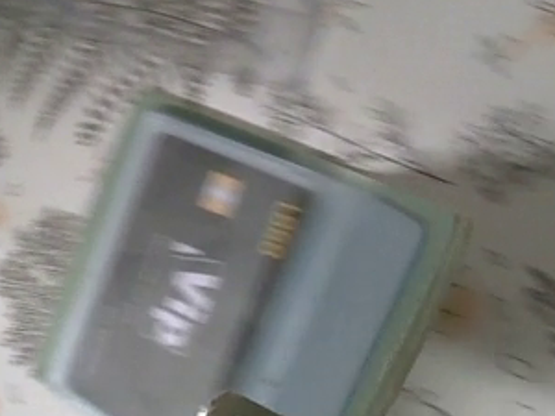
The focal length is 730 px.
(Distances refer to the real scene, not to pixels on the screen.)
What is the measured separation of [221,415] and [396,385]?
0.085 meters

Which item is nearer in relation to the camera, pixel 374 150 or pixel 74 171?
pixel 374 150

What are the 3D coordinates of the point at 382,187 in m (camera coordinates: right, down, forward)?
(0.024, -0.005, 0.176)

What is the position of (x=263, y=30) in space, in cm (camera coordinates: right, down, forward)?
(-0.5, -5.3, 22.0)

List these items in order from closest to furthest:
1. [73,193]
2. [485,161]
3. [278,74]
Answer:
[485,161] < [278,74] < [73,193]

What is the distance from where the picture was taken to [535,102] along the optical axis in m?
0.184

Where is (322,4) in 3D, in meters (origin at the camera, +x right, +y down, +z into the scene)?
(0.013, -0.058, 0.212)

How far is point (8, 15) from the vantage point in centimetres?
27.2

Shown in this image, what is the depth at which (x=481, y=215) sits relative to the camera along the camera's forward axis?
7.31 inches

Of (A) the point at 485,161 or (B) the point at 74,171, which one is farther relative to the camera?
(B) the point at 74,171

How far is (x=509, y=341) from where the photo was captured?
17.9cm

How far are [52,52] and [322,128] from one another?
0.113m

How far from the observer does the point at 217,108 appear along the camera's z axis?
224 mm

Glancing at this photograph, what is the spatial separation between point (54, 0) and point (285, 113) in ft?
0.356

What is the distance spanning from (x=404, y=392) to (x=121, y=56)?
143 millimetres

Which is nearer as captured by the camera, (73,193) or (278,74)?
(278,74)

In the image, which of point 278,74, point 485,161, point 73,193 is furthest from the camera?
point 73,193

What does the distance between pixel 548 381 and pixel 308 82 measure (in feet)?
0.333

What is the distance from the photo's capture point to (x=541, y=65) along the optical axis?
0.184 metres

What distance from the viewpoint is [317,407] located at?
178 millimetres

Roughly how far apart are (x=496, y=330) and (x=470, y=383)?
0.048 ft

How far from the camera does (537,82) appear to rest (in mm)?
184

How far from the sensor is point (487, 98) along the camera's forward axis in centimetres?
18.9
